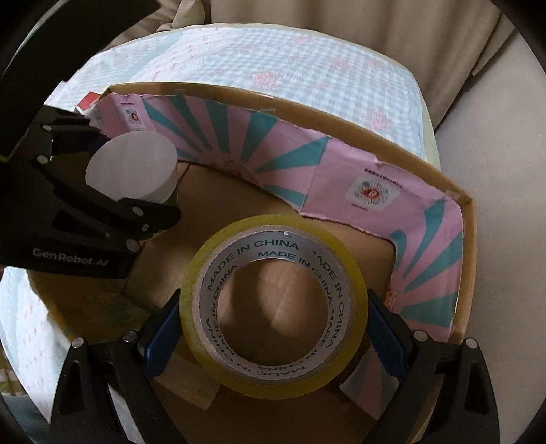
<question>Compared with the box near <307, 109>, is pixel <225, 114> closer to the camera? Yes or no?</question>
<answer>no</answer>
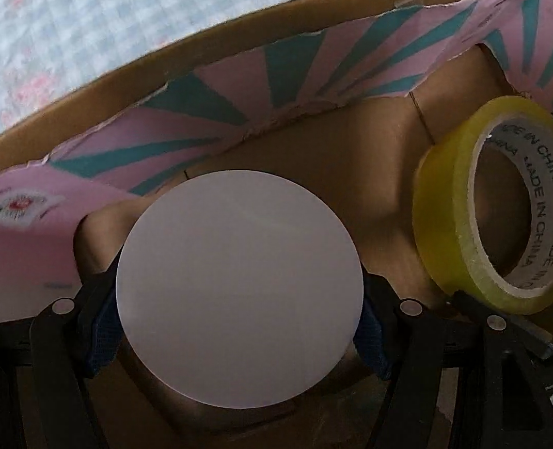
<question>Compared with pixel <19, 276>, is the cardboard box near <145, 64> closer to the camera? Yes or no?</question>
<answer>yes</answer>
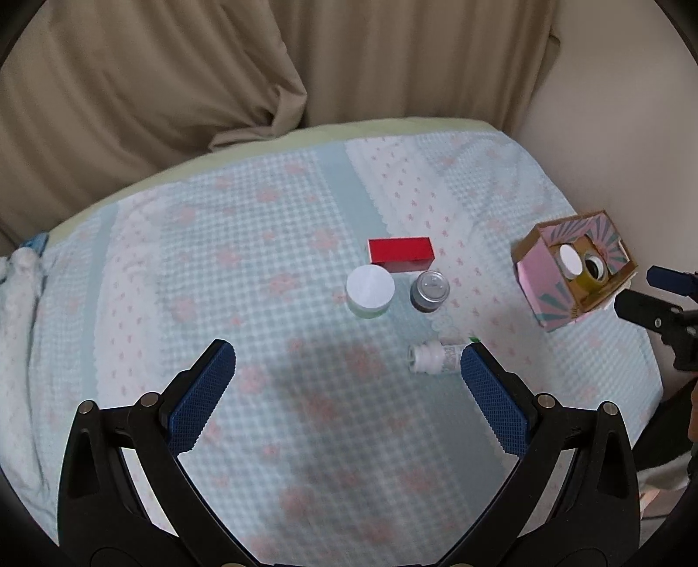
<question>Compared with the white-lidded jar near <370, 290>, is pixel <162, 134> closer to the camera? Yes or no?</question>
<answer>no</answer>
